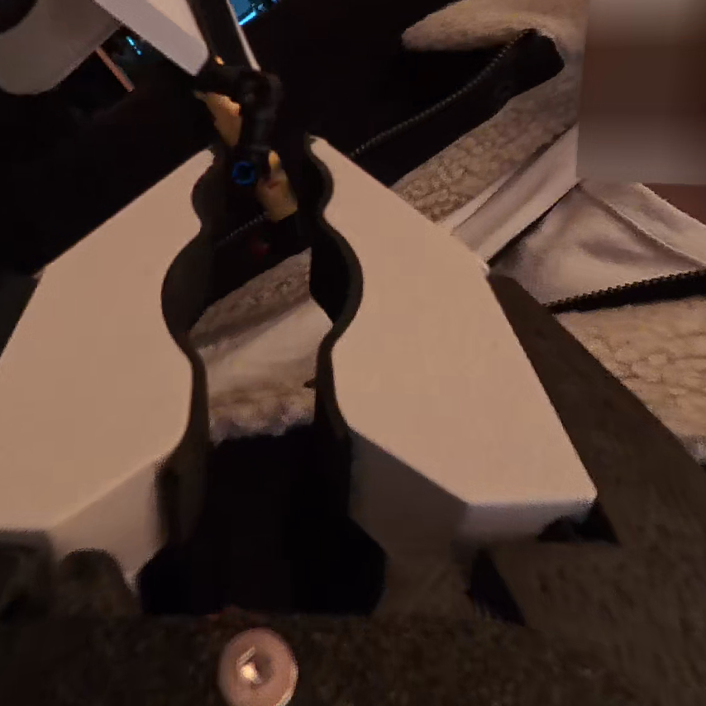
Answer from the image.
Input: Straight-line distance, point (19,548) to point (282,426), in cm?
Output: 15.2 centimetres
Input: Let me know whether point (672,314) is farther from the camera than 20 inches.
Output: Nope
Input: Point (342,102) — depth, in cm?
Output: 31.8 centimetres
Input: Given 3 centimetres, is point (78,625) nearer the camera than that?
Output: Nope
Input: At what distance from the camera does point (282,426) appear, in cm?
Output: 21.6 centimetres
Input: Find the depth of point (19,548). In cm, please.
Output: 6.4 centimetres
